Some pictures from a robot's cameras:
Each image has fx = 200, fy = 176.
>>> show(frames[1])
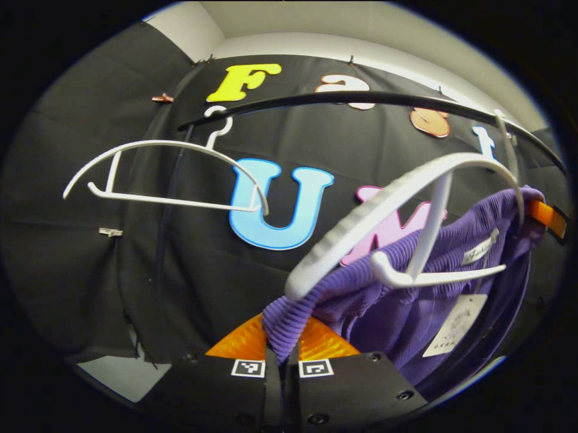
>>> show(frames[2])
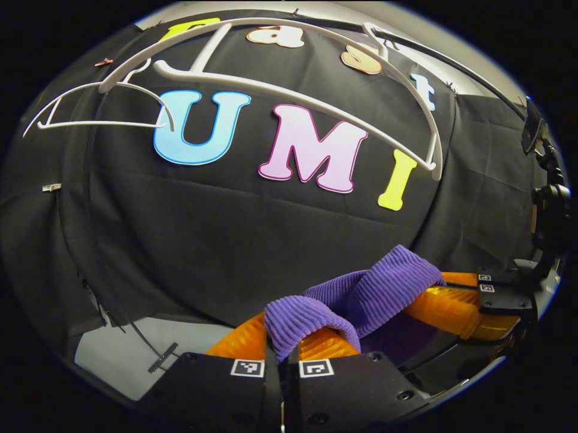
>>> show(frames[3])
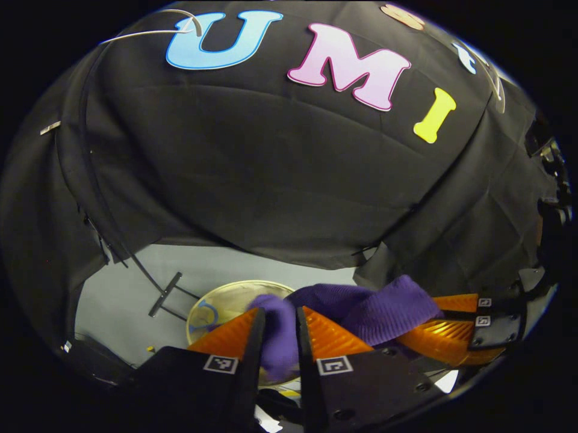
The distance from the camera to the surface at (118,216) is 613 mm.
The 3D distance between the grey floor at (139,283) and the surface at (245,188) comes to 648 mm.
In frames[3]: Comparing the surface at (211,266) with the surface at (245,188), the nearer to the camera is the surface at (245,188).
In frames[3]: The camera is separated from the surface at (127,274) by 584 mm.
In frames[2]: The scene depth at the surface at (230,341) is 86 mm.
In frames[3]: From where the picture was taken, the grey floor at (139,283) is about 581 mm away.
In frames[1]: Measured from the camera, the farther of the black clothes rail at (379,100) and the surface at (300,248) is the surface at (300,248).
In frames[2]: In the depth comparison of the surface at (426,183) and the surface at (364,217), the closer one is the surface at (364,217).
